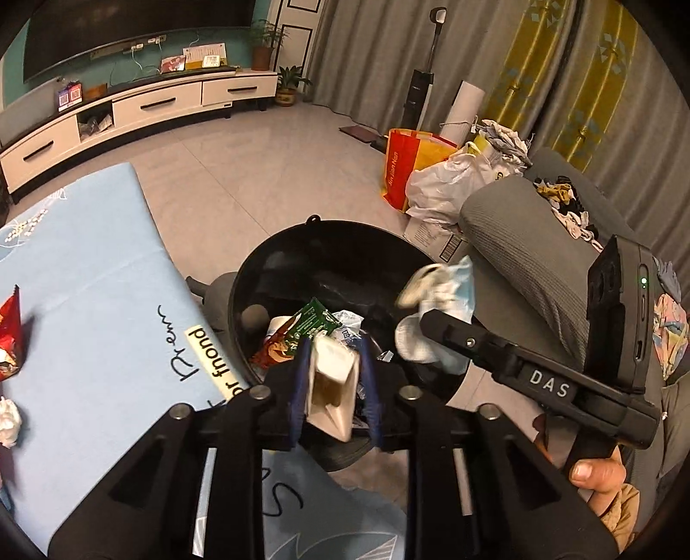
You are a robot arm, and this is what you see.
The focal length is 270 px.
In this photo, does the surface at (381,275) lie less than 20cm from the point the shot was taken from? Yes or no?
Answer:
no
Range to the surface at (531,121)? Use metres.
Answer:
1.012m
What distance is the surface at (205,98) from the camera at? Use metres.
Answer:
1.277m
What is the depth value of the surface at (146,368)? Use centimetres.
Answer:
14.6cm
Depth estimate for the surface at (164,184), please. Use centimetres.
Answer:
92.1cm
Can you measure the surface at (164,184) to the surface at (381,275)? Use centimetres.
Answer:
106.7cm
